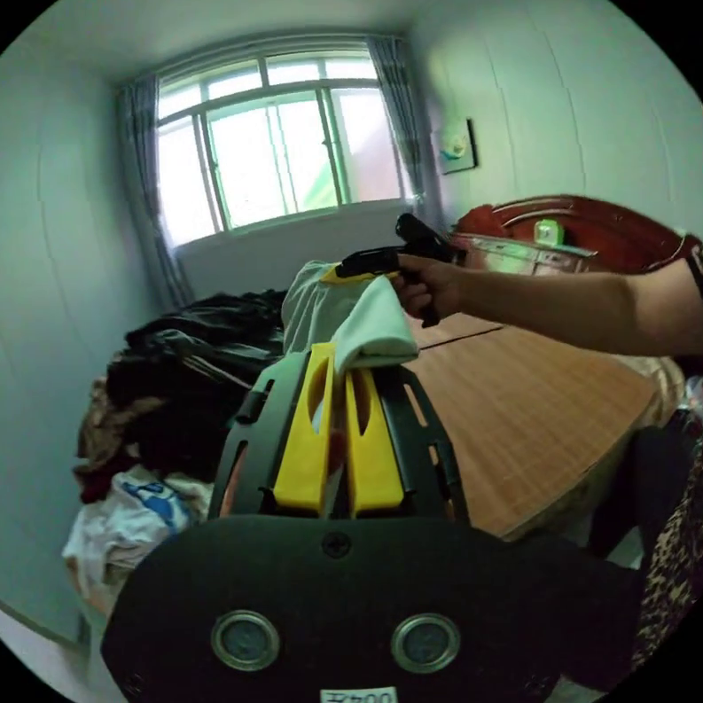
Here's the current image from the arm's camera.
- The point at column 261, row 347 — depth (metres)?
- 1.044 metres
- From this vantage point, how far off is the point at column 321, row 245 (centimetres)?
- 282.0 centimetres
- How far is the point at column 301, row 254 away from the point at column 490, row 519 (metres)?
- 2.963 metres
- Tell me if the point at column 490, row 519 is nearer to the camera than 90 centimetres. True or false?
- True
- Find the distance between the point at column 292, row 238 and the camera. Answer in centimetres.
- 272.3 centimetres
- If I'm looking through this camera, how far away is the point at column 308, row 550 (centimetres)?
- 4.4 centimetres
